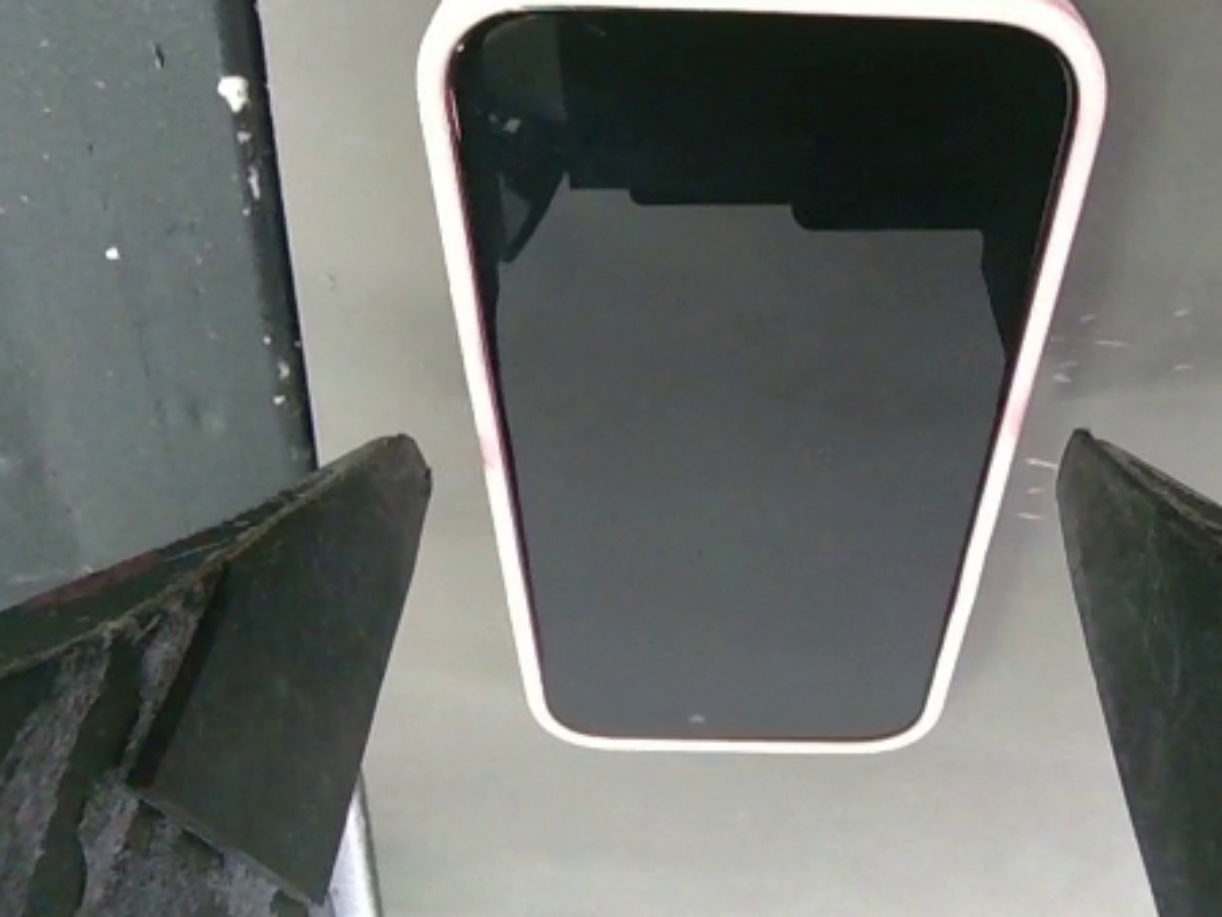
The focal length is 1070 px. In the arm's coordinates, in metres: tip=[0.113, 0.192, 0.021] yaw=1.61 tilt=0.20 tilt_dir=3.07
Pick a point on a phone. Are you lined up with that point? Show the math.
Phone: at (762, 200)
Where the gripper would land: (742, 438)
Offset right in the image ≈ 0.003 m
Offset up in the image ≈ 0.040 m
Image right, in the arm's axes = (cos(yaw), sin(yaw)) = (cos(1.61), sin(1.61)) = (-0.039, 0.999)
Image up, in the arm's axes = (-sin(yaw), cos(yaw)) = (-0.999, -0.039)
Move = offset right · image right + offset up · image up = 0.003 · (-0.039, 0.999) + 0.040 · (-0.999, -0.039) = (-0.040, 0.001) m
Goal = tip + move = (0.113, 0.192) + (-0.040, 0.001) = (0.073, 0.193) m
Length of the move = √((-0.040)² + 0.001²) = 0.040 m
Lined up (within 0.02 m)? 0.040 ≥ 0.02, so no
